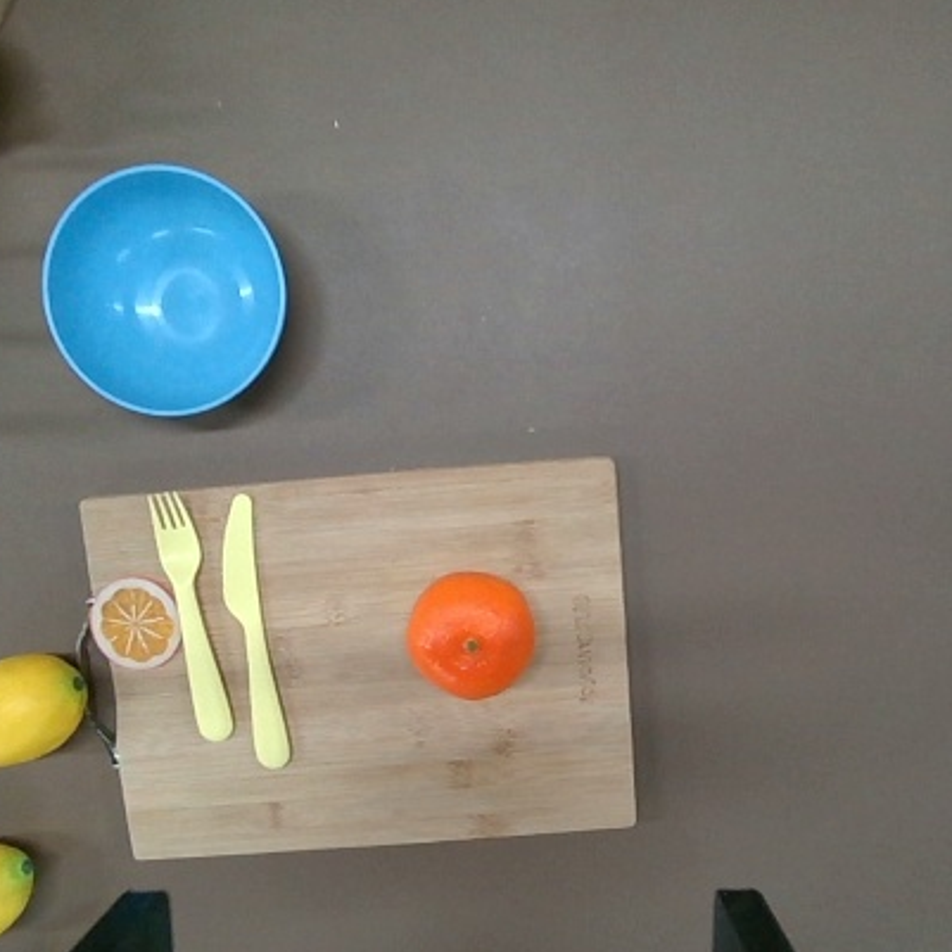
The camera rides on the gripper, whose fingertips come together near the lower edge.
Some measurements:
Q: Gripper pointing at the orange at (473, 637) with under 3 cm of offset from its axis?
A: Yep
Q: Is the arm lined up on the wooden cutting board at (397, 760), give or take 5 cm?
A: Nope
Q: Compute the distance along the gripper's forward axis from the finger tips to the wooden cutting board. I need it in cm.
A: 41.7 cm
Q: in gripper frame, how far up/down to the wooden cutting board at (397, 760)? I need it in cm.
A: Down by 10.1 cm
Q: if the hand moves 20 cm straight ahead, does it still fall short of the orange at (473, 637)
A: Yep
